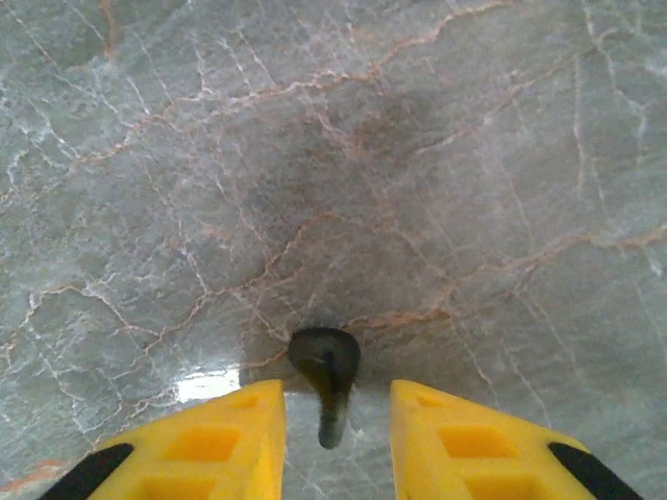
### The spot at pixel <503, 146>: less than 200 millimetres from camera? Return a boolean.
True

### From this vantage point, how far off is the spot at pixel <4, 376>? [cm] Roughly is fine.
The spot at pixel <4, 376> sits about 11 centimetres away.

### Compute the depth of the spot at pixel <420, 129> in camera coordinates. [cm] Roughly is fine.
Estimated at 8 centimetres.

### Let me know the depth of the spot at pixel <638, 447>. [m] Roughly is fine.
0.10 metres or so.

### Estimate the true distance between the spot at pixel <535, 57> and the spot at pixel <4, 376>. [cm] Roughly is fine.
15 centimetres

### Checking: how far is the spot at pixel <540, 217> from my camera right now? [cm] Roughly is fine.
Its depth is about 9 centimetres.

